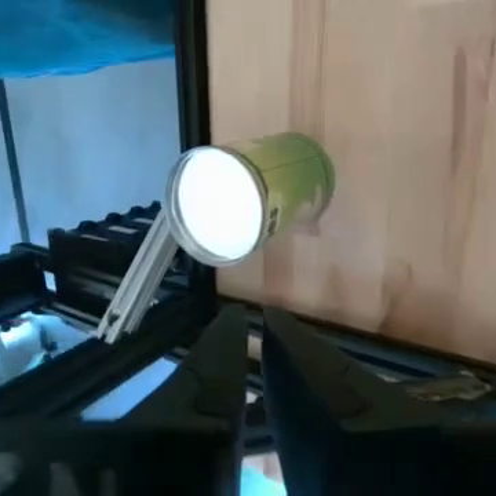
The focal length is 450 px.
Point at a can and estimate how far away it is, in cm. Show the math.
Pixel: (251, 186)
Edges: (241, 141), (259, 247)
Size in the image = √((259 − 241)² + (247 − 141)²) = 108 px
Physical size ≈ 6.0 cm
Distance = focal length × physical size / size in the image = 450 × 6.0 / 108 = 25.0 cm
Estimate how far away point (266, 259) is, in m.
0.35
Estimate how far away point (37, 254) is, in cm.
52.9
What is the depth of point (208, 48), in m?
0.34
